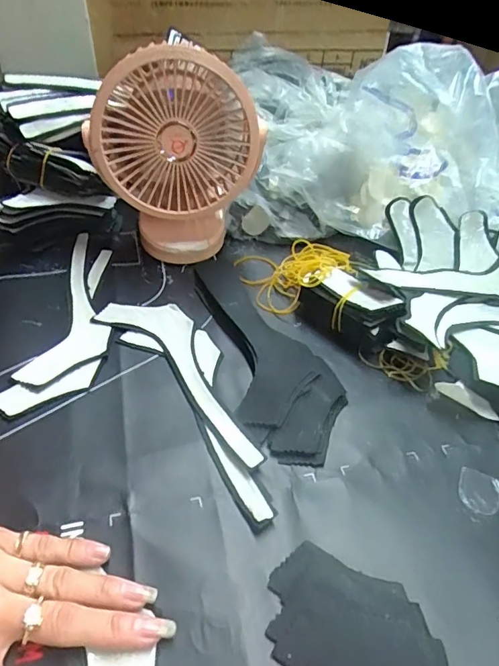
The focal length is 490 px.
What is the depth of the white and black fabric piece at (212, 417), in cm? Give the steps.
Edge pixels: (108, 303), (273, 519)
Real size ≈ 19.2 cm
Size in the image = sqrt((273 - 108)^2 + (519 - 303)^2) = 272 px
Distance from the camera = focal length * real size / size in the image = 490 * 19.2 / 272 = 34.6 cm
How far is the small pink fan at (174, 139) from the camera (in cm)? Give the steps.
Edge pixels: (115, 65), (222, 245)
Real size ≈ 17.8 cm
Size in the image = sqrt((222 - 115)^2 + (245 - 65)^2) = 209 px
Distance from the camera = focal length * real size / size in the image = 490 * 17.8 / 209 = 41.7 cm
